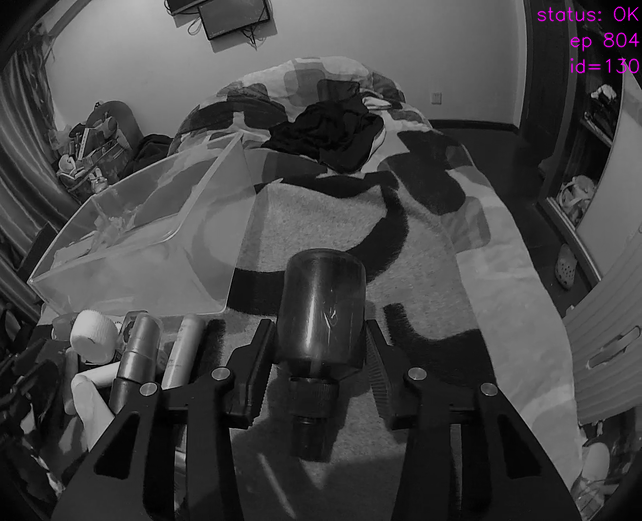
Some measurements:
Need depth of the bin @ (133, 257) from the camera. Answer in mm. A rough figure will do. roughly 112 millimetres
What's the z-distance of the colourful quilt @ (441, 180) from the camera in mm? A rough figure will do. roughly 393 millimetres
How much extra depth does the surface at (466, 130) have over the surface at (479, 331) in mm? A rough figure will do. roughly 1363 millimetres
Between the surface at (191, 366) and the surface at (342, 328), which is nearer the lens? the surface at (342, 328)
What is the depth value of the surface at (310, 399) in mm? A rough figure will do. roughly 91 millimetres
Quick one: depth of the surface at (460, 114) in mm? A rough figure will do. roughly 1464 millimetres
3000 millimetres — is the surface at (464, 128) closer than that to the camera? yes
